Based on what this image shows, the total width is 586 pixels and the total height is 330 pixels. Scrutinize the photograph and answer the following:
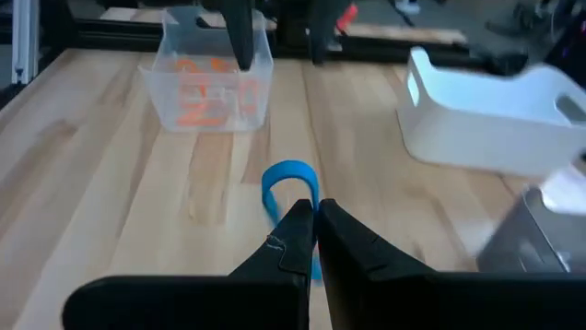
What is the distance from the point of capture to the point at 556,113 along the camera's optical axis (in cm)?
37.4

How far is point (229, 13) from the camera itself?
12.9cm

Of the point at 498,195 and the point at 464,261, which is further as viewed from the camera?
the point at 498,195

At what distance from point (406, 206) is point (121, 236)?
10.58 inches

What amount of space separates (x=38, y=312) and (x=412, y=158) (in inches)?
14.69

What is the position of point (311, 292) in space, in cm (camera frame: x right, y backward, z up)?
(1.5, -23.5, -10.0)

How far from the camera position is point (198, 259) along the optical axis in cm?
24.5

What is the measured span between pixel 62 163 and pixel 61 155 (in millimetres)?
14

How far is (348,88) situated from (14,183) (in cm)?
41.8

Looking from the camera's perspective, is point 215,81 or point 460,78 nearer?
point 215,81

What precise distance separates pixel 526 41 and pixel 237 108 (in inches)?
155.26

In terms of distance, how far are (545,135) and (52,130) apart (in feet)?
1.75

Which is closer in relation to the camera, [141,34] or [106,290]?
[106,290]

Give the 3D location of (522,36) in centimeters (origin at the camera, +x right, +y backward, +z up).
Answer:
(249.2, -322.2, 139.3)

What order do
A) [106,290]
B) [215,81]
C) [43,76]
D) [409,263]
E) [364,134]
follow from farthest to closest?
[43,76]
[364,134]
[215,81]
[409,263]
[106,290]

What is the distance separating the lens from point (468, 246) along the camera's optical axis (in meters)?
0.28

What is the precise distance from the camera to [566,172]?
0.37m

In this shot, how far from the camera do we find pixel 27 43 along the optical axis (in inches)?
15.78

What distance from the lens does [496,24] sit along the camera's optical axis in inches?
135.34

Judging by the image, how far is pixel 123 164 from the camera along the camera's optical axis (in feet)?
1.01

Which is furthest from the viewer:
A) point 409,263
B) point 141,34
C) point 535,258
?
point 141,34

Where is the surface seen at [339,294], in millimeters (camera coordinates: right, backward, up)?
(12, -77, -33)

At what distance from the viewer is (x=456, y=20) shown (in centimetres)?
342.6
